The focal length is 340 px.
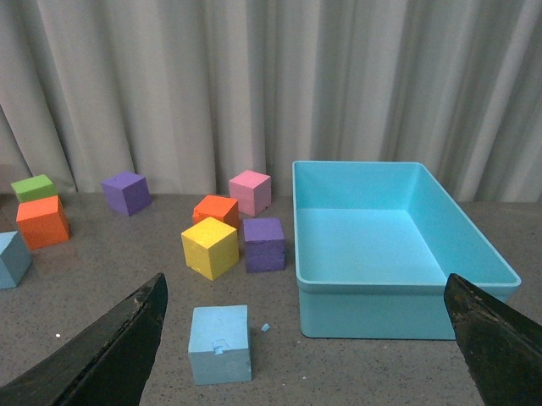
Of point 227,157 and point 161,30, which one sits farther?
point 227,157

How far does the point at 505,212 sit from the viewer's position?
0.68 m

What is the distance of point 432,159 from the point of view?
69.5 centimetres

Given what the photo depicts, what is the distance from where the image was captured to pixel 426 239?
1.887ft

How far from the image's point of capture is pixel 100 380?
67 millimetres

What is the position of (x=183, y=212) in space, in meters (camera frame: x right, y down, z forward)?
(-0.176, 0.011, 0.674)

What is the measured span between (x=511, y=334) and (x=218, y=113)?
67.2 cm

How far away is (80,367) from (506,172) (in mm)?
859

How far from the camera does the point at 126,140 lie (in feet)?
2.29

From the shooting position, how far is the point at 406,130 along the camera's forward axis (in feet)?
2.33

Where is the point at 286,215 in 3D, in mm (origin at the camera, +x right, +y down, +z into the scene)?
(30, 16, 670)

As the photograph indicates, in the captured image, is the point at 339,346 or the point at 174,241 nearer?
the point at 339,346

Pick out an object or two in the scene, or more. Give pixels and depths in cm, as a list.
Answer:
- pale curtain (255, 85): 62.9 cm

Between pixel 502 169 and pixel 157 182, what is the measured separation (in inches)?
29.69

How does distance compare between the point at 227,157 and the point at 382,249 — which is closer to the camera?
the point at 382,249

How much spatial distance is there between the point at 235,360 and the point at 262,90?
19.39 inches

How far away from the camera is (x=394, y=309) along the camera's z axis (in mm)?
373

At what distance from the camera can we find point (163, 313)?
9.7cm
